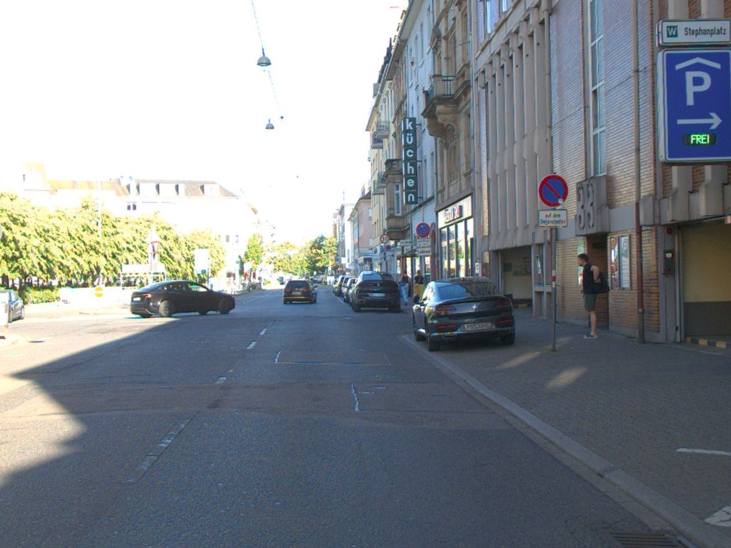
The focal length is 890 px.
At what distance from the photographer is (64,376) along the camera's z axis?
15020mm

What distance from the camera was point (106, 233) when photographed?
250 feet

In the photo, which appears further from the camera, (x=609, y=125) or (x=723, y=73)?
(x=609, y=125)

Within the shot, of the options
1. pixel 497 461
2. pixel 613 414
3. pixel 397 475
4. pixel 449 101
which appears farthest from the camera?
pixel 449 101

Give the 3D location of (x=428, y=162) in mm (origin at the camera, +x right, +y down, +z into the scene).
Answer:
(3453, -5800, 48690)

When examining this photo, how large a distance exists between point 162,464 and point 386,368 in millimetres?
8518

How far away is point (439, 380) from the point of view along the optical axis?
13.9m

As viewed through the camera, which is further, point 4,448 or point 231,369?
point 231,369

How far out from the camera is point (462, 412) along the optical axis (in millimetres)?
10625

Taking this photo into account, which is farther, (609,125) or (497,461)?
(609,125)

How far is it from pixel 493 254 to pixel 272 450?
25.6m

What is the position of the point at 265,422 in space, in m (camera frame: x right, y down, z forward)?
(-1.08, 1.52, 9.50)

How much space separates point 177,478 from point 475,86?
29.4m

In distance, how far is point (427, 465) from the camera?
24.8 feet

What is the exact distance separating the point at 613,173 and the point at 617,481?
43.7ft

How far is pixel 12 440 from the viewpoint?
29.0ft

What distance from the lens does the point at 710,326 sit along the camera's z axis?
17333 mm

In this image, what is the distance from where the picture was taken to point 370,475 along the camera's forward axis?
7111 millimetres

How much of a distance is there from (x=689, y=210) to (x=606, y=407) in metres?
6.70

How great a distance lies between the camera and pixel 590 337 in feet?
61.0

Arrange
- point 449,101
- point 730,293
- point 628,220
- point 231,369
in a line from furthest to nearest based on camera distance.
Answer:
point 449,101 > point 628,220 > point 730,293 > point 231,369

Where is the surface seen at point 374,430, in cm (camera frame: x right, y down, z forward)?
(10, 155, 923)

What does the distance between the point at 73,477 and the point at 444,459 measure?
315cm
